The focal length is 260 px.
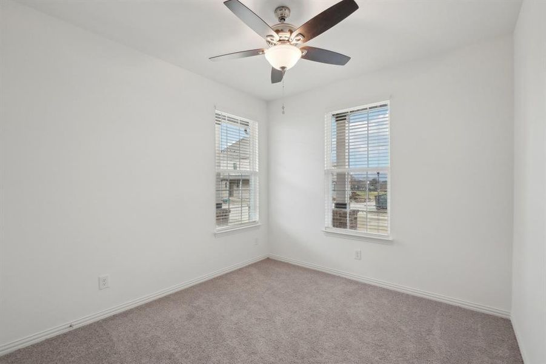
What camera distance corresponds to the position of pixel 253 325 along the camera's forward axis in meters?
2.24

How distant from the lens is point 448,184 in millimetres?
2602

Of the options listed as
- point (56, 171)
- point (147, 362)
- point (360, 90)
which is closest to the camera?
point (147, 362)

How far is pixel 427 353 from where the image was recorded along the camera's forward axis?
1.86 meters

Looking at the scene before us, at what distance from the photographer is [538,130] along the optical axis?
5.10 feet

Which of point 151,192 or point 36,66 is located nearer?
point 36,66

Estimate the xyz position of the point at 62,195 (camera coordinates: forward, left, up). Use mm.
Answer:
(2139, 1735, -112)

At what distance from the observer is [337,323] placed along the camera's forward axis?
89.1 inches

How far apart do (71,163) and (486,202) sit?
3.69m

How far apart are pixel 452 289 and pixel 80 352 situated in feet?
10.7

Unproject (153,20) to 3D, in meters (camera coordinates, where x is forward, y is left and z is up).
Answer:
(2.14, 0.99, 1.33)

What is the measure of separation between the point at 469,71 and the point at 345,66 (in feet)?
3.90

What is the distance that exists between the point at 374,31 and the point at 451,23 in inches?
24.0

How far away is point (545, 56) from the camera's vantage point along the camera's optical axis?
1.38 meters

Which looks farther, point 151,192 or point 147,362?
point 151,192

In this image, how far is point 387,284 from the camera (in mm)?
2990

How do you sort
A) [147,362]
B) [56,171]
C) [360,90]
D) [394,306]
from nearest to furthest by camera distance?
1. [147,362]
2. [56,171]
3. [394,306]
4. [360,90]

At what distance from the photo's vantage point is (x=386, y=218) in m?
3.04

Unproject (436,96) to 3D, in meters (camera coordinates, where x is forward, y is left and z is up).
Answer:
(2.67, -1.68, 0.88)

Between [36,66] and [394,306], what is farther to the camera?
[394,306]

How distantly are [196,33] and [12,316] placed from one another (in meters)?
2.64

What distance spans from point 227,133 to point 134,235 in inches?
67.8

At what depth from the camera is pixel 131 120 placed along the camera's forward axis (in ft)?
8.45
